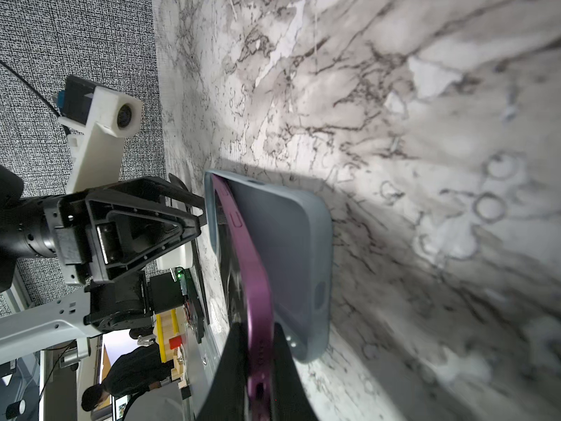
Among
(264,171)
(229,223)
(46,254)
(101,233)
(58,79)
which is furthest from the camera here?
(58,79)

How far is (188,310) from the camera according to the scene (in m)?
0.42

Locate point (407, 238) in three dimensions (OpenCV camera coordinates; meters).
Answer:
(0.035, 0.007, 0.070)

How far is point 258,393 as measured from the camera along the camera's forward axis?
7.7 cm

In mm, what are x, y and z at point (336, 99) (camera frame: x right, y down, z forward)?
(19, -37, 84)

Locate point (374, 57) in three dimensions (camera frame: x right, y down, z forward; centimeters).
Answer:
(2.7, -4.2, 7.0)

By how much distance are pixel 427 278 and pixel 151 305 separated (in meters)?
0.43

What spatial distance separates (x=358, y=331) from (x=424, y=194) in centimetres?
5.3

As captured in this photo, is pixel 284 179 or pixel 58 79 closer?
pixel 284 179

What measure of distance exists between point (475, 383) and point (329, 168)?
2.64 inches

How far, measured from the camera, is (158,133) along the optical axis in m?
0.58

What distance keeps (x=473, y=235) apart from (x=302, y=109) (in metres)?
0.07

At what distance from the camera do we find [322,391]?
0.12 m

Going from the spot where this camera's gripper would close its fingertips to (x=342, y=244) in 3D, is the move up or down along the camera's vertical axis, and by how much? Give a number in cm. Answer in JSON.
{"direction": "up", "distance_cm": 3.5}

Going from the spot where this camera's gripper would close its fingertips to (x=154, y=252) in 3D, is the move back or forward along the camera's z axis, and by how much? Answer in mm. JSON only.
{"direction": "forward", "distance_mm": 86}

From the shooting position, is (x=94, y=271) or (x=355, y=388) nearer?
(x=355, y=388)

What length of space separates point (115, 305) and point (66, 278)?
0.732 ft

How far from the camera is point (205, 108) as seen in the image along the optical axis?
0.21 m

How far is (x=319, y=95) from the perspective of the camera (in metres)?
0.09

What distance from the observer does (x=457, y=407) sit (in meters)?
0.07

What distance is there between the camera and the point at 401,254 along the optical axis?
0.238 ft

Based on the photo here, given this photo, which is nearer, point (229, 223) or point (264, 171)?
point (229, 223)

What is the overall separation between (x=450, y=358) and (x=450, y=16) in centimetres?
7.7

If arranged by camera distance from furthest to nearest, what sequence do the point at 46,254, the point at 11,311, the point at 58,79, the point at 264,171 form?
1. the point at 11,311
2. the point at 58,79
3. the point at 46,254
4. the point at 264,171

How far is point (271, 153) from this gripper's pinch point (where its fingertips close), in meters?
0.08

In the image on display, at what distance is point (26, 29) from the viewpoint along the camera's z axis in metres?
0.39

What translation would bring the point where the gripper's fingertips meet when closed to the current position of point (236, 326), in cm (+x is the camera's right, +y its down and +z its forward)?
(-0.7, -0.6, -0.6)
